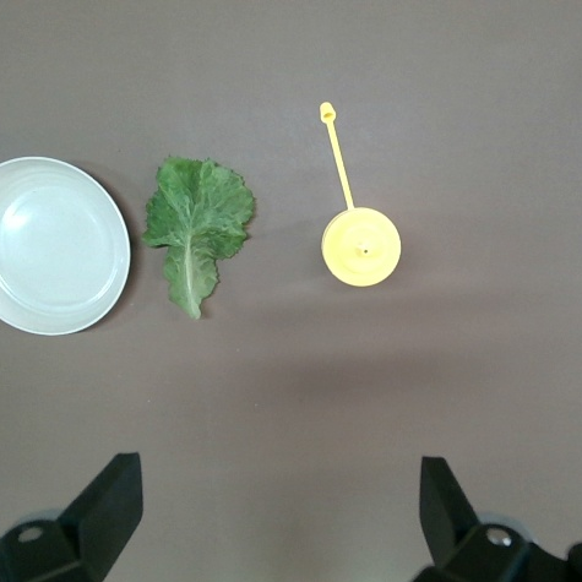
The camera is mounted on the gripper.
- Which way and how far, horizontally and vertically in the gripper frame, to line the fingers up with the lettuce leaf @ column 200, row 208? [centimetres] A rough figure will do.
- left by 11 centimetres / up by 11 centimetres
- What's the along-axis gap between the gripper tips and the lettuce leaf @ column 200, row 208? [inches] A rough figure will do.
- 15 inches
